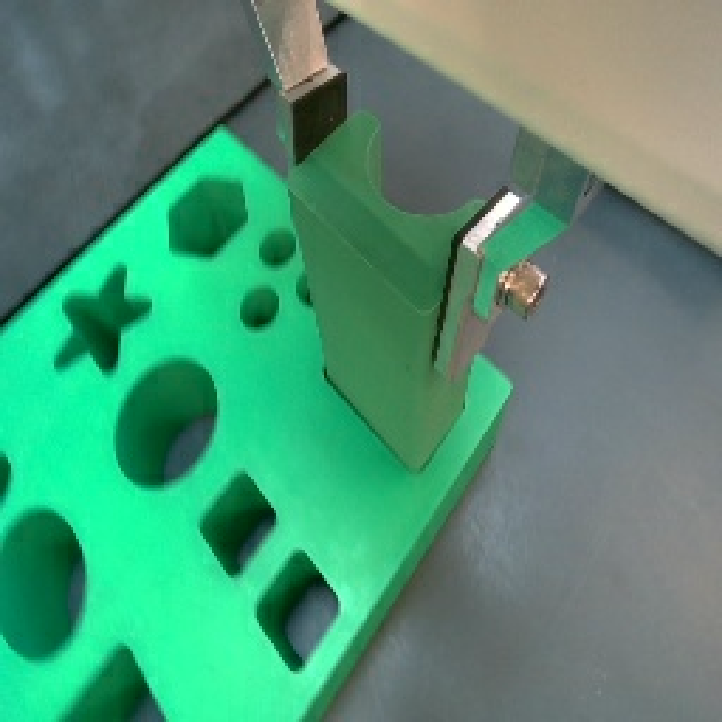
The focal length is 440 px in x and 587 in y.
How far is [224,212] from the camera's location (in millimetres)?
299

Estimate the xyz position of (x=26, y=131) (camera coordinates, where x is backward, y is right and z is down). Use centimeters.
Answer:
(-31.2, -23.2, -12.5)

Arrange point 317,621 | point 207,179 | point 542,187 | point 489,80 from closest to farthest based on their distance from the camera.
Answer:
point 489,80 → point 542,187 → point 317,621 → point 207,179

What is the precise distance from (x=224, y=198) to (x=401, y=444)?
0.609 feet

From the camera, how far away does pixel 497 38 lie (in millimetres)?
69

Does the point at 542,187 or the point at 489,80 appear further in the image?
the point at 542,187

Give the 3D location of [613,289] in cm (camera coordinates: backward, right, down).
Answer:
(-27.6, 16.4, -3.5)

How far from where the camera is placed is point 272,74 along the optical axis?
131mm

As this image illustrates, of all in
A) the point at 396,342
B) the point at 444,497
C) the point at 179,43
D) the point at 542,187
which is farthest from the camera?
the point at 179,43

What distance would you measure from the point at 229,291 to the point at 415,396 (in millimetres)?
136

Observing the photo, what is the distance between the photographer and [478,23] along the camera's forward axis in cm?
7.0

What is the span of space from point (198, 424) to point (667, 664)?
256mm

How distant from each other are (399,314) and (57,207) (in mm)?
316

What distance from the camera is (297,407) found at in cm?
21.2

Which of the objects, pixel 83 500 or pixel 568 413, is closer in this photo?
pixel 83 500

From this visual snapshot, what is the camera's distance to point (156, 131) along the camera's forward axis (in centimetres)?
35.3

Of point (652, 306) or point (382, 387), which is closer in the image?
point (382, 387)

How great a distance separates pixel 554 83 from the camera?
0.066 metres

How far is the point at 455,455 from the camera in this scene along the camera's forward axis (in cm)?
19.5

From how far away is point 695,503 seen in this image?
0.222 m

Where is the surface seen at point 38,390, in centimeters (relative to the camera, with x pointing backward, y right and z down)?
(-23.2, -16.7, 1.1)

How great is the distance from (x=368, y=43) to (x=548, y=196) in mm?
362

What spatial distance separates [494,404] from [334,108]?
0.121 metres
